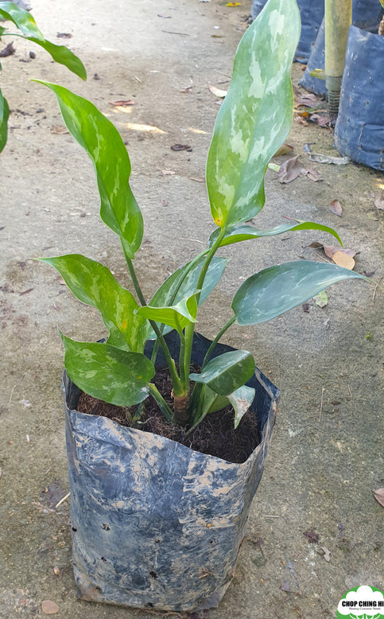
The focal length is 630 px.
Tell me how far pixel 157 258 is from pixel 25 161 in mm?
880

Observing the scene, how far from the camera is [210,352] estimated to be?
119 centimetres

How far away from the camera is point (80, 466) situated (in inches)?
43.3

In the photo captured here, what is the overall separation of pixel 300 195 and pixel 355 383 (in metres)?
1.06

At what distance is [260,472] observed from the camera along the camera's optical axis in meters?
1.18

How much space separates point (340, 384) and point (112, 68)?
96.0 inches

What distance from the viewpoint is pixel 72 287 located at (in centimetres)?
101

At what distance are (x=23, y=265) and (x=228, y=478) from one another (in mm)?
1376

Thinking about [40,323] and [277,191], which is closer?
[40,323]

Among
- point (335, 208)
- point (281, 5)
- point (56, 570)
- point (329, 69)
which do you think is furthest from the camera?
point (329, 69)

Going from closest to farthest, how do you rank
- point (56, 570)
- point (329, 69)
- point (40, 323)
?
point (56, 570) → point (40, 323) → point (329, 69)

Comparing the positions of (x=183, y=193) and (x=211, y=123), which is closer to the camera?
(x=183, y=193)

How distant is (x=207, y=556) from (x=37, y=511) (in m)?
0.50

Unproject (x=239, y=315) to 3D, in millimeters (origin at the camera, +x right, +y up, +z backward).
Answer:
(79, -10, -1045)

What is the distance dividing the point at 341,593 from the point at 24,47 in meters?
3.39

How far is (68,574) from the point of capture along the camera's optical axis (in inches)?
53.8

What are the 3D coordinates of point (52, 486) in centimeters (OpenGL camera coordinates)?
(-34, -43, -154)

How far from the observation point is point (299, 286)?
3.19 ft

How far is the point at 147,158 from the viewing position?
2.81m

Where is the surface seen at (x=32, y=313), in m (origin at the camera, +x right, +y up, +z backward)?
(-0.51, -0.01, -2.00)

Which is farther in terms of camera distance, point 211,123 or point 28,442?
point 211,123

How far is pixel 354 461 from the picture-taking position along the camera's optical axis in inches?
65.0

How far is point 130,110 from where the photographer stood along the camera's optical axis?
3.13 m
